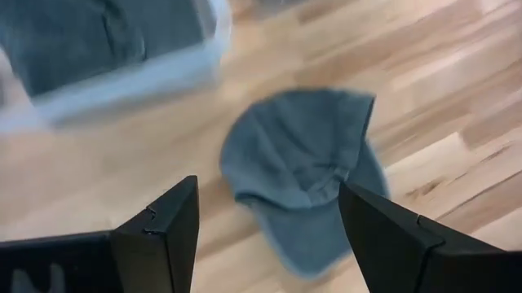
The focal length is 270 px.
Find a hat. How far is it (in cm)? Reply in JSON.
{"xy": [306, 176], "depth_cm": 35.1}
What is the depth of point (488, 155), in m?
0.38
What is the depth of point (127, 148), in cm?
35.1
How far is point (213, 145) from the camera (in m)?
0.36
